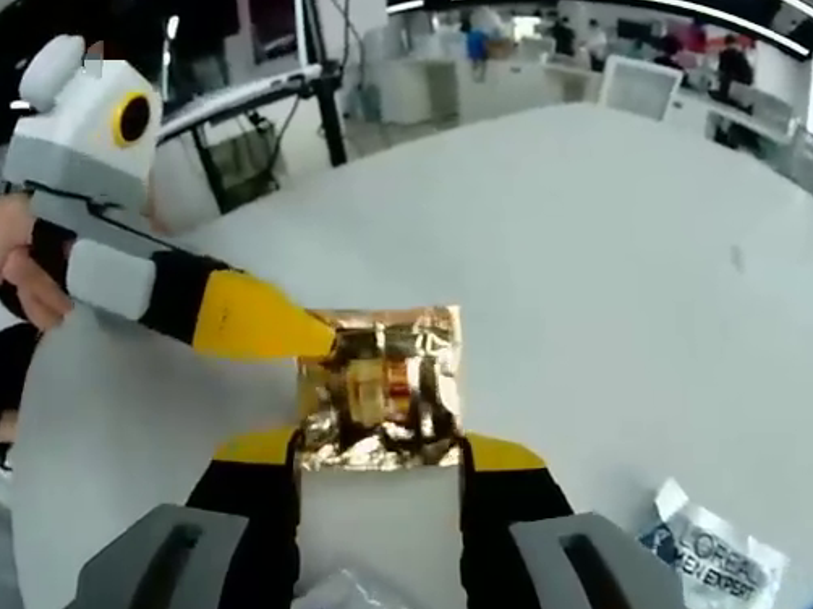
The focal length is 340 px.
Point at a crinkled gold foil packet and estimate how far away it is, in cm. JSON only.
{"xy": [379, 402], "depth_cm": 11.4}
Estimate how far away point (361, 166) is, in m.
0.42
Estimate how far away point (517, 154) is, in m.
0.39
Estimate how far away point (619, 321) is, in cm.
16.4
